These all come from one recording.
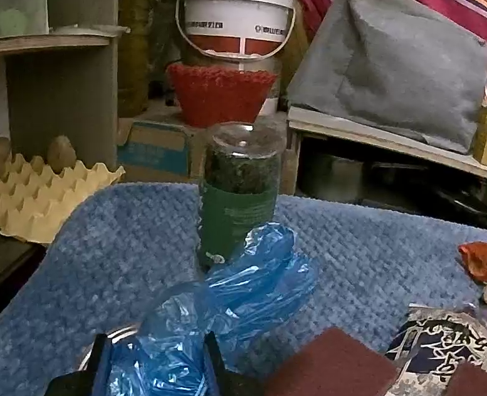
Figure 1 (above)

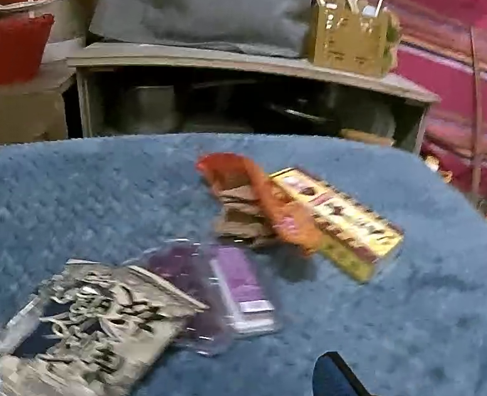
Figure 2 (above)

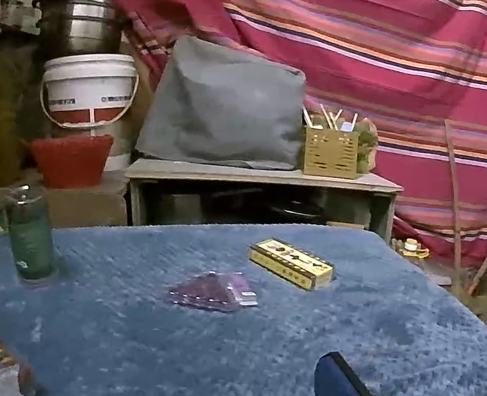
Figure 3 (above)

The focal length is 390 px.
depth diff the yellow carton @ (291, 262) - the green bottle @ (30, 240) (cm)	11.4
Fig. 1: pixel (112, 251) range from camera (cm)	32.8
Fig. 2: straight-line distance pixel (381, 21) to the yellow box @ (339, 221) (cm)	63.0
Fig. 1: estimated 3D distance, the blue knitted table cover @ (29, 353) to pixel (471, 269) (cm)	42.4
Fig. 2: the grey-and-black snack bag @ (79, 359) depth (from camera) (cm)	14.9
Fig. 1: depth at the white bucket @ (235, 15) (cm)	87.0
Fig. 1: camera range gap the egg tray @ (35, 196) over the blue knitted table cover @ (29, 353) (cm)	36.3
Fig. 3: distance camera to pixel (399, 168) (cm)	148.2
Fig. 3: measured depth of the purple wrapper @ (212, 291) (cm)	45.4
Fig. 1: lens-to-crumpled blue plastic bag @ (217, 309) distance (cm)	13.3
